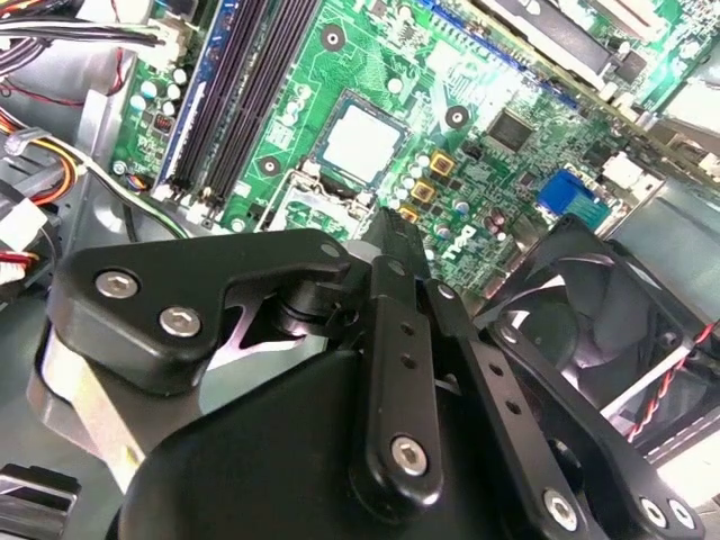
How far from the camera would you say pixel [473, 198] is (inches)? ~10.2 inches
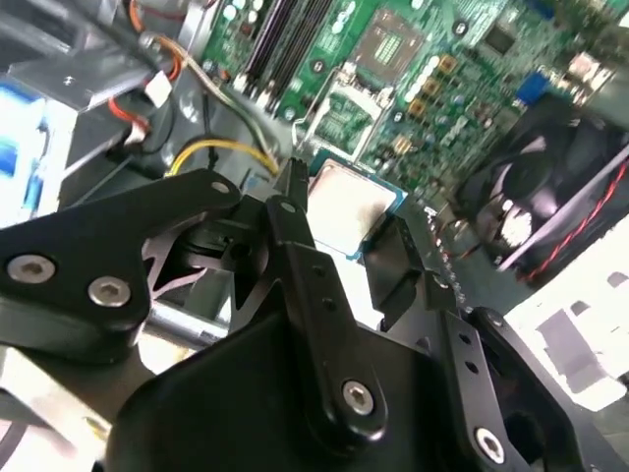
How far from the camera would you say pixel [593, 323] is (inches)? ~16.9 inches
